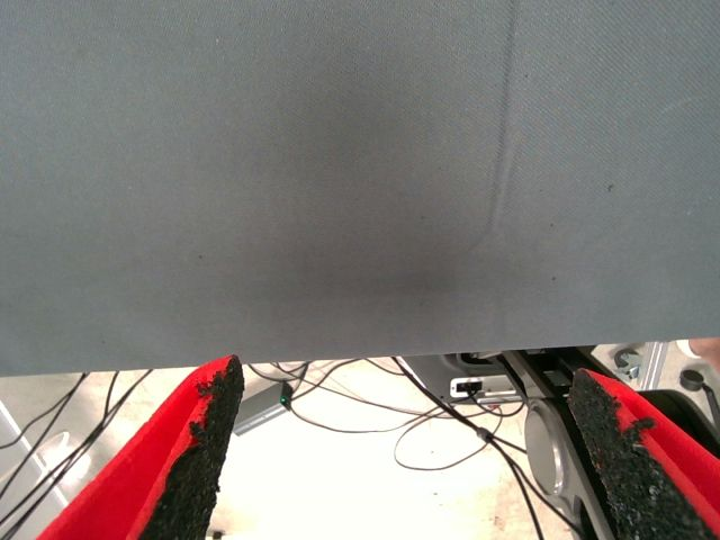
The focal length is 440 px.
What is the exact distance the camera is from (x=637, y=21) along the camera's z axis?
0.495ft

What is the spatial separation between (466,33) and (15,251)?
0.205 m

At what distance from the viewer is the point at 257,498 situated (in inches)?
66.39

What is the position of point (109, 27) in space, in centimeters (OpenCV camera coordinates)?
(-8.8, -8.4, 14.7)

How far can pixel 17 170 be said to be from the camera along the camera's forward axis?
0.559 feet

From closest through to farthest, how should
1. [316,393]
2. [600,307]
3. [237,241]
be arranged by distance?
[237,241]
[600,307]
[316,393]

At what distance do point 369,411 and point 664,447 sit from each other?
145.7 centimetres

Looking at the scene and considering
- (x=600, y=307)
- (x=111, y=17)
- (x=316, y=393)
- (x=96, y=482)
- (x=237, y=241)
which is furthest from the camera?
(x=316, y=393)

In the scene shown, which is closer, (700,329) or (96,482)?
(96,482)

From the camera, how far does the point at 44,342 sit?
0.214 metres

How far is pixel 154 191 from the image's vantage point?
17.7 centimetres

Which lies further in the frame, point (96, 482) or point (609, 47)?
point (609, 47)

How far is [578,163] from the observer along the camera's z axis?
0.577ft

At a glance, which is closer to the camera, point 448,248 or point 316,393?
point 448,248

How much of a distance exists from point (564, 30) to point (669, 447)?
14.1 centimetres

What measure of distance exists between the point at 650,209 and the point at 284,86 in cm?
16.0

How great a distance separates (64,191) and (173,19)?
0.083 meters

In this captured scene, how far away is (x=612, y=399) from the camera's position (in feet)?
0.263

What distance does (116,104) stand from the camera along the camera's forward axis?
0.523 ft

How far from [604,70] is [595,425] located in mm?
135

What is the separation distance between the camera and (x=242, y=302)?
0.672 feet

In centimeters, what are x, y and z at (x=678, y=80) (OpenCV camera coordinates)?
(11.6, -7.2, 16.1)

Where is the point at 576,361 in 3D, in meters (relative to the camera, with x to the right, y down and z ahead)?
(0.336, 0.140, 0.700)
